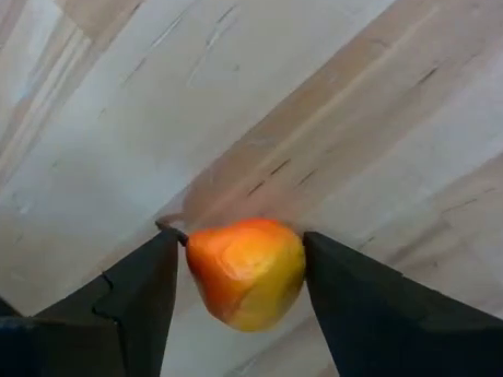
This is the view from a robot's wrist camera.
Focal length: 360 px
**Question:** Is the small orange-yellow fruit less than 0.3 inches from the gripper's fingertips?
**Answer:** no

